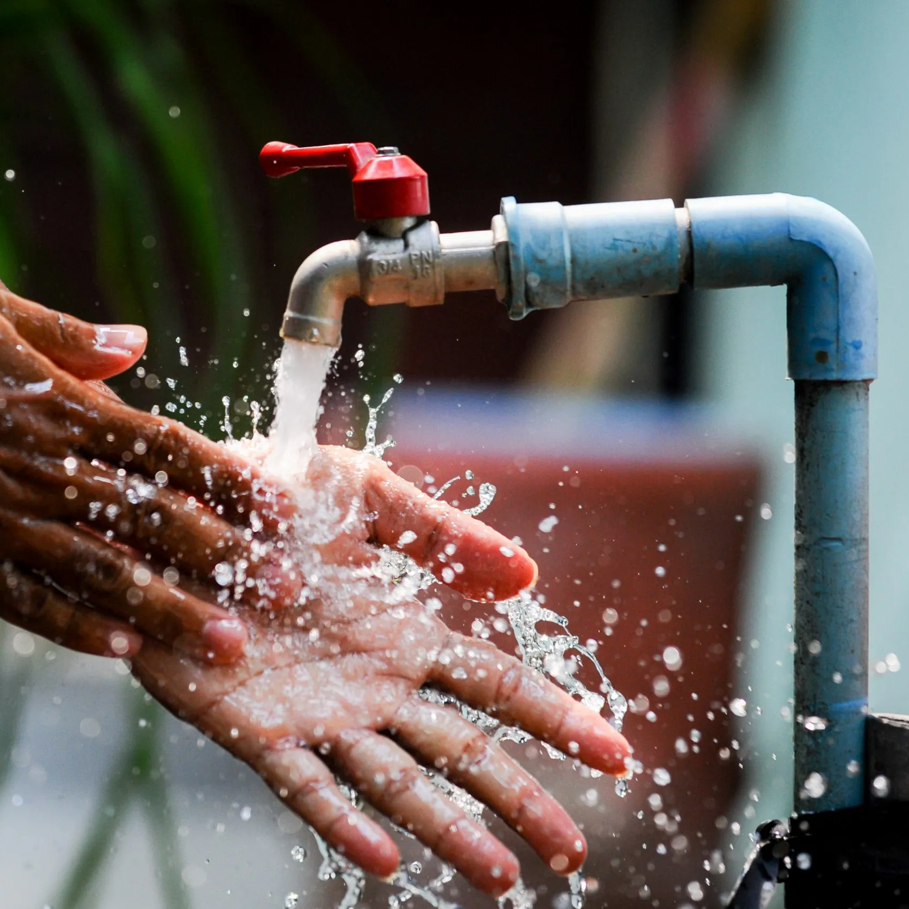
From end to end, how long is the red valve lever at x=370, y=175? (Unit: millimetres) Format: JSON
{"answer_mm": 58}
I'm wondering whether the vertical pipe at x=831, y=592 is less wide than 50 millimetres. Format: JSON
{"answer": true}
